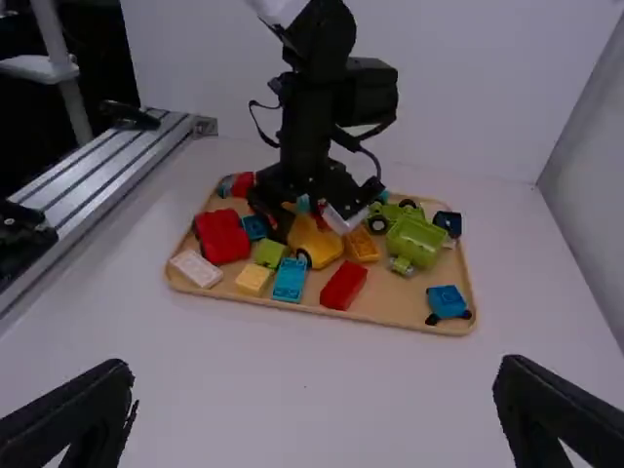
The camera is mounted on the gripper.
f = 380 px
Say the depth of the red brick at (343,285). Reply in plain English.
Close to 44.6 cm.
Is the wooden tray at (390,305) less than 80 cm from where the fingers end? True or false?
True
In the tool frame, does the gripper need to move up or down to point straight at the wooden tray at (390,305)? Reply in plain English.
Move down.
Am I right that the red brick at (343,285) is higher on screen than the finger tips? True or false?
True.
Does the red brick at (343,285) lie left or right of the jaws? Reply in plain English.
Right for the red brick at (343,285).
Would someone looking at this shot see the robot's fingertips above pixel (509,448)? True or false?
True.
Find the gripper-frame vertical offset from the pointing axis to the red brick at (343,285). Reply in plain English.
Go 17.1 cm down.
